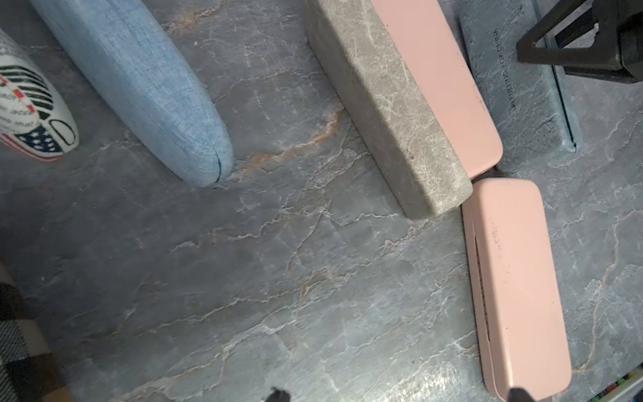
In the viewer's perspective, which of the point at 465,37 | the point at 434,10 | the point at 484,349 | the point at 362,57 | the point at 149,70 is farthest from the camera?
the point at 465,37

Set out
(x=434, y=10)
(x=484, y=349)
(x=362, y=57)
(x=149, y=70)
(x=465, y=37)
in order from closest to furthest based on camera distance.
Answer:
1. (x=149, y=70)
2. (x=362, y=57)
3. (x=484, y=349)
4. (x=434, y=10)
5. (x=465, y=37)

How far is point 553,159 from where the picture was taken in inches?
9.72

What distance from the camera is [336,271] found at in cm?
24.2

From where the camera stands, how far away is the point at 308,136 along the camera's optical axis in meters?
0.260

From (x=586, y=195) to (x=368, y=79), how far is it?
0.922 feet

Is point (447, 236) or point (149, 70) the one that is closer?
point (149, 70)

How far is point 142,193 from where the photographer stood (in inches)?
8.99

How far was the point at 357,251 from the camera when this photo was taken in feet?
0.817

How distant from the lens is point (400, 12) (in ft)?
0.861

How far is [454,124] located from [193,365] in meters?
0.231

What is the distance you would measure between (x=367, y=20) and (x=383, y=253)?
147 millimetres

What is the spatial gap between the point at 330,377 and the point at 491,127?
21.5 cm

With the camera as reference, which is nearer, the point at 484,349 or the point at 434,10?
the point at 484,349

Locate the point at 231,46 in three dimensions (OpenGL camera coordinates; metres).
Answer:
(-0.059, 0.101, -0.262)

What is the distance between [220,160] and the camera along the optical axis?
19.7 centimetres

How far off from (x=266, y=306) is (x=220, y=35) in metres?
0.177

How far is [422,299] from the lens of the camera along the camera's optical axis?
25.1 cm

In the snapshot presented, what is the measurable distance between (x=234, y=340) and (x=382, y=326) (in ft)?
0.321

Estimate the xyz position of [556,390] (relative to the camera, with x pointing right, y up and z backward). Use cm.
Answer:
(17.8, -13.6, -22.7)

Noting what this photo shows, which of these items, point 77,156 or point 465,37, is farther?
point 465,37

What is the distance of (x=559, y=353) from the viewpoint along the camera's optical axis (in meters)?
0.233

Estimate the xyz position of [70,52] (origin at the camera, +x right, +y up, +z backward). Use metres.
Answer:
(-0.125, 0.071, -0.210)
